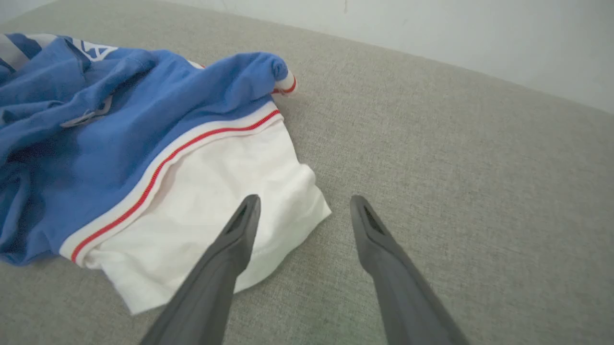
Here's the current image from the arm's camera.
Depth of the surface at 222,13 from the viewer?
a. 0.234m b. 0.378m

b

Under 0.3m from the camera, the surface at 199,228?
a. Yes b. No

a

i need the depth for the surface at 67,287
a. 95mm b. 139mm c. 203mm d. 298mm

b

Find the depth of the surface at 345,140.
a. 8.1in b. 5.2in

a

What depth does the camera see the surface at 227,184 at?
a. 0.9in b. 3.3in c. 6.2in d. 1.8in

c

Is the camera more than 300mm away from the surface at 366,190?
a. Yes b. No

b

